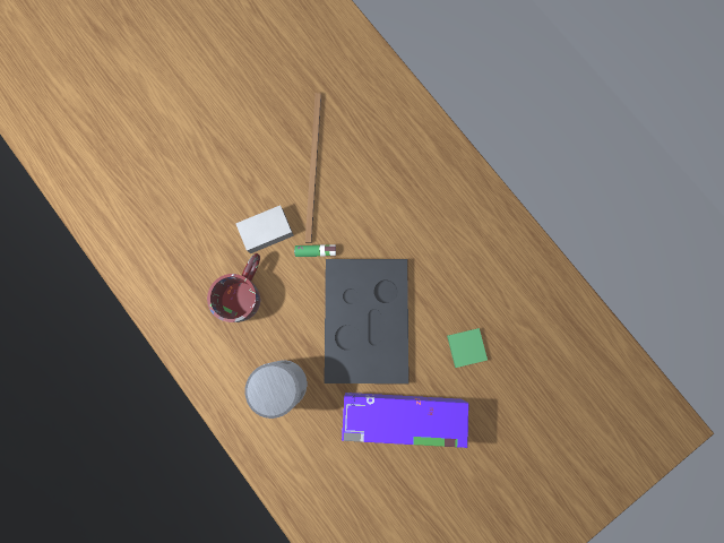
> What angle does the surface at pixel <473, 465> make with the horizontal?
~0°
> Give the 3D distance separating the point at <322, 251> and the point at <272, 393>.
~0.237 m
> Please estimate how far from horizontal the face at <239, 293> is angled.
~0°
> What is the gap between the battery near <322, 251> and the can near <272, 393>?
~0.164 m
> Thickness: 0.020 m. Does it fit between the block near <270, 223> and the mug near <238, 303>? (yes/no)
no
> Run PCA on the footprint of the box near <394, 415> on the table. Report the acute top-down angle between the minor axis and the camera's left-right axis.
~87°
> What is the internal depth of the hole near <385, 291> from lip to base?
~0.009 m
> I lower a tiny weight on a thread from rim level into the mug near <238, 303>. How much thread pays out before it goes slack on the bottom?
~0.053 m
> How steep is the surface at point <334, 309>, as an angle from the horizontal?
~0°
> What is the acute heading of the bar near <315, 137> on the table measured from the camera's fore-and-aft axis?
~3°
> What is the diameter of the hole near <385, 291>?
~0.037 m
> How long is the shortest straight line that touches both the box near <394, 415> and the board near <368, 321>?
~0.015 m
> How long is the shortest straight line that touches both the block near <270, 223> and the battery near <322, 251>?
~0.018 m
